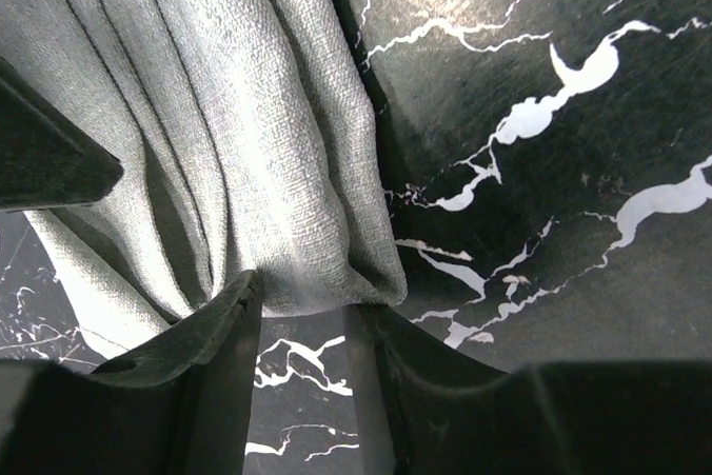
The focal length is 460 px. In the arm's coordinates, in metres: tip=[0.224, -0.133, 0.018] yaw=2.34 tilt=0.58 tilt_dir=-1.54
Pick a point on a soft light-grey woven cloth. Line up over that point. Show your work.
Soft light-grey woven cloth: pixel (191, 63)
Spot straight below the gripper: (301, 280)
Error right in the picture ≈ -0.039 m
Error up in the picture ≈ 0.065 m
Picture right, in the arm's axes = (cos(yaw), sin(yaw)) = (cos(2.34), sin(2.34)) = (-0.696, 0.718)
Picture up, in the arm's axes = (-sin(yaw), cos(yaw)) = (-0.718, -0.696)
Move = error right × picture right + error up × picture up = -0.039 × (-0.696, 0.718) + 0.065 × (-0.718, -0.696) = (-0.020, -0.073) m
New position = tip + move = (0.224, -0.133) + (-0.020, -0.073) = (0.204, -0.206) m
Length of the move = √((-0.020)² + (-0.073)²) = 0.076 m
Lined up already (within 0.02 m)? 0.076 ≥ 0.02, so no
